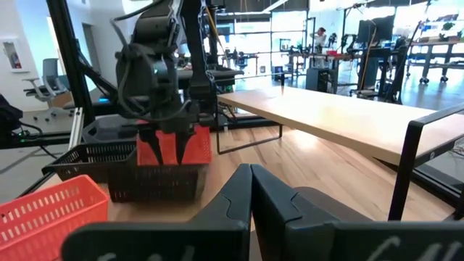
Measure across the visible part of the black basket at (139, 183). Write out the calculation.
Physical span ~ 17.1 cm
Edges: (108, 176), (205, 176)
Span in pixels = 205 - 108 = 97 px
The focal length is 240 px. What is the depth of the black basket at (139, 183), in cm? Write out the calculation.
Depth = focal length * physical span / span in pixels = 240 * 17.1 / 97 = 42.3 cm
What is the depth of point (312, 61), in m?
4.260
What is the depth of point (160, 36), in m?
0.380
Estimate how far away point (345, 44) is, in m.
3.921
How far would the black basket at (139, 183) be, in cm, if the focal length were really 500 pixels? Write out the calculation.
Depth = focal length * physical span / span in pixels = 500 * 17.1 / 97 = 88.1 cm
